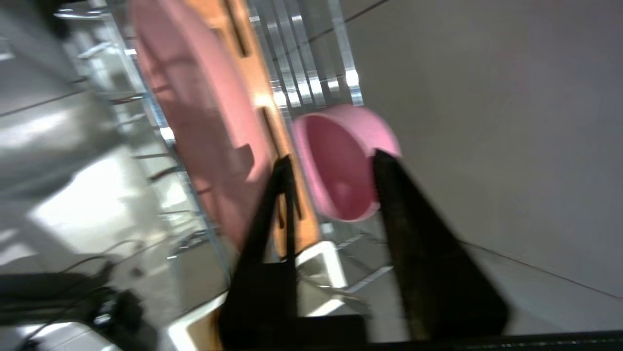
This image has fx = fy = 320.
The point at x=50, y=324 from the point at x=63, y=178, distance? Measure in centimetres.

Around 36.4cm, point to point.

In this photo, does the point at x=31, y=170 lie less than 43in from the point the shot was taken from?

Yes

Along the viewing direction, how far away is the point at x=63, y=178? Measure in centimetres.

I'd estimate 74.8cm.

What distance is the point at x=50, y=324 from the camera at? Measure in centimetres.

About 52.4cm.

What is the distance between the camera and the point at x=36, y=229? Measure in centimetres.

Somewhere near 72.1cm.

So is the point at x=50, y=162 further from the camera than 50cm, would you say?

Yes

